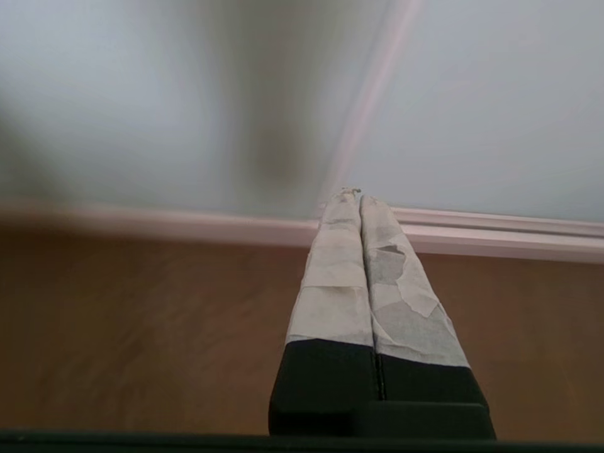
the spot at column 422, row 177 → the spot at column 585, row 292 length (cm) = 63.3
closer to camera (the spot at column 566, row 21 vs the spot at column 585, row 292) = spot at column 566, row 21
the spot at column 389, row 126 depth value (cm) = 49.0
greater camera distance (the spot at column 121, row 26, the spot at column 509, row 355) = spot at column 509, row 355
nearest pick (the spot at column 422, row 177, the spot at column 495, row 276) = spot at column 422, row 177
distance between the spot at column 389, row 126 and the spot at column 509, row 355 (cm) = 60.2
line length the spot at column 495, row 276 to the spot at column 121, row 26 (cm) = 83.1
